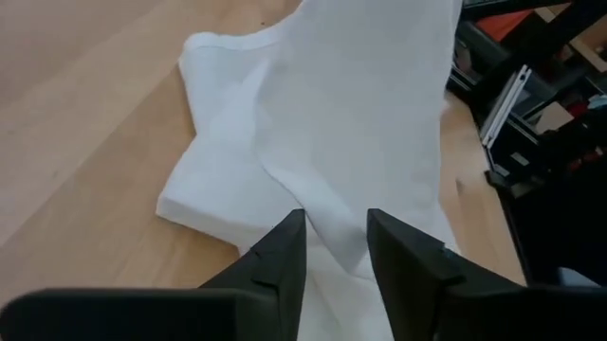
From where the picture was taken, pixel (134,170) is about 0.19 m away.
From pixel (455,324) to pixel (526,65) it is 0.62 m.
Measured from the camera, the farther of pixel (193,218) and pixel (526,65) is pixel (526,65).
The estimated depth of pixel (140,29) from the camera is 0.25 m.
The estimated depth of pixel (193,270) from the camera is 0.17 m.
